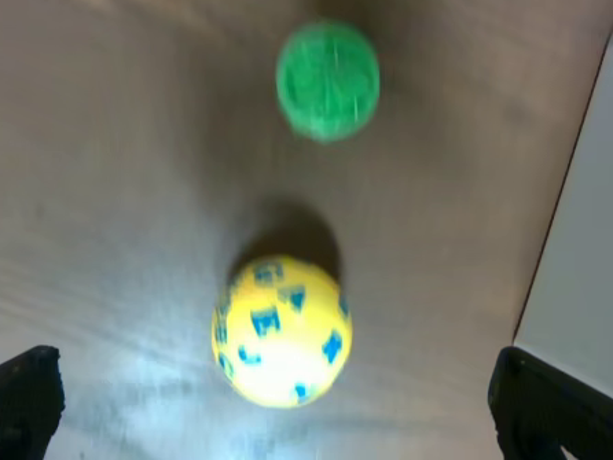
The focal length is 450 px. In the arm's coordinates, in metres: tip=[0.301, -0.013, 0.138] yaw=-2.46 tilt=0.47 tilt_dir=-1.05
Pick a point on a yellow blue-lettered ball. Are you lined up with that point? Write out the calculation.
Yellow blue-lettered ball: at (281, 320)
Going straight down, the gripper lands at: (249, 293)
Offset right in the image ≈ 0.012 m
Offset up in the image ≈ -0.009 m
Image right, in the arm's axes = (cos(yaw), sin(yaw)) = (cos(-2.46), sin(-2.46)) = (-0.777, -0.630)
Image up, in the arm's axes = (-sin(yaw), cos(yaw)) = (0.630, -0.777)
Move = offset right · image right + offset up · image up = 0.012 · (-0.777, -0.630) + (-0.009) · (0.630, -0.777) = (-0.015, -0.001) m
Target = tip + move = (0.301, -0.013) + (-0.015, -0.001) = (0.286, -0.014) m
Length of the move = √((-0.015)² + (-0.001)²) = 0.015 m
Lined up (within 0.02 m)? 0.015 < 0.02, so yes
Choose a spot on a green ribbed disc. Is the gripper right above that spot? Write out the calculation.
Green ribbed disc: at (329, 67)
Going straight down, the gripper lands at: (249, 293)
Offset right in the image ≈ 0.039 m
Offset up in the image ≈ 0.106 m
Image right, in the arm's axes = (cos(yaw), sin(yaw)) = (cos(-2.46), sin(-2.46)) = (-0.777, -0.630)
Image up, in the arm's axes = (-sin(yaw), cos(yaw)) = (0.630, -0.777)
Move = offset right · image right + offset up · image up = 0.039 · (-0.777, -0.630) + 0.106 · (0.630, -0.777) = (0.036, -0.107) m
Target = tip + move = (0.301, -0.013) + (0.036, -0.107) = (0.337, -0.120) m
Length of the move = √(0.036² + (-0.107)²) = 0.113 m
Lined up (within 0.02 m)? 0.113 ≥ 0.02, so no
